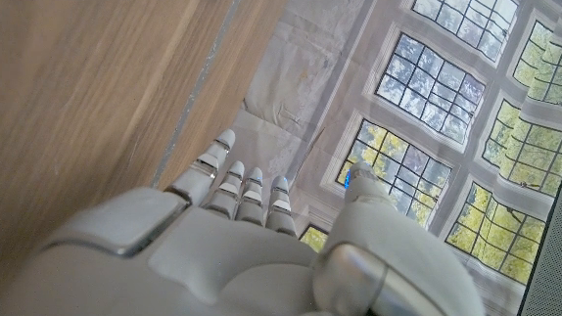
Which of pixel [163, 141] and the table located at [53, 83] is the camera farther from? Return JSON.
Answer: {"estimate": "pixel [163, 141]"}
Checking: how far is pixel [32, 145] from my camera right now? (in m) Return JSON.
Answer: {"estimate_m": 0.114}
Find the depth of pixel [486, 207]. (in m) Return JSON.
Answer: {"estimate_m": 0.603}
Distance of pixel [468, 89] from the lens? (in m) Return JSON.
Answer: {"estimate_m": 0.602}
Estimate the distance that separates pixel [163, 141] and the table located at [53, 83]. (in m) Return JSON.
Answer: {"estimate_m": 0.139}
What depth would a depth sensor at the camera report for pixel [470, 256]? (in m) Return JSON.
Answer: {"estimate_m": 0.587}
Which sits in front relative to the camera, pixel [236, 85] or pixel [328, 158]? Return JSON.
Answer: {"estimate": "pixel [236, 85]"}
